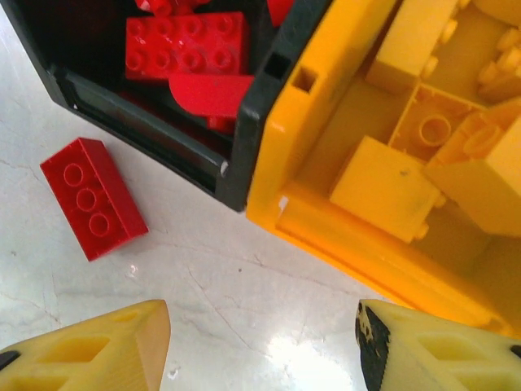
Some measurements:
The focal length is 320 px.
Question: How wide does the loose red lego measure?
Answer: About 1.5 inches

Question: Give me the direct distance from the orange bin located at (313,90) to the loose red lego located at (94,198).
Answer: About 5.7 inches

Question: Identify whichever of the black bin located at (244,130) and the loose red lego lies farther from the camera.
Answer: The loose red lego

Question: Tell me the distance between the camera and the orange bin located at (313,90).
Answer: About 3.7 inches

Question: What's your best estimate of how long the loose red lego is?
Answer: About 2.5 inches

